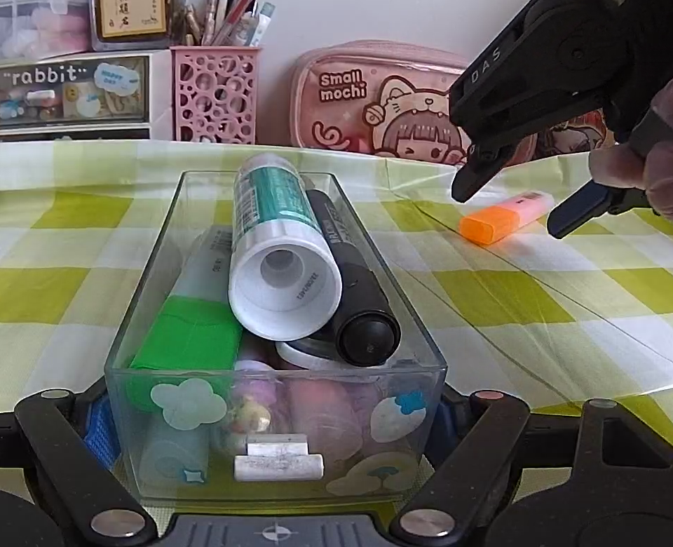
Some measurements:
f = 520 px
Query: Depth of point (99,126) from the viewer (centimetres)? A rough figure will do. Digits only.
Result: 31
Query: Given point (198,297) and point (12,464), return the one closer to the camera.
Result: point (12,464)
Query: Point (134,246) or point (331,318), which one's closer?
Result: point (331,318)
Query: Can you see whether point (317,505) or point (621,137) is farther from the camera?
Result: point (621,137)
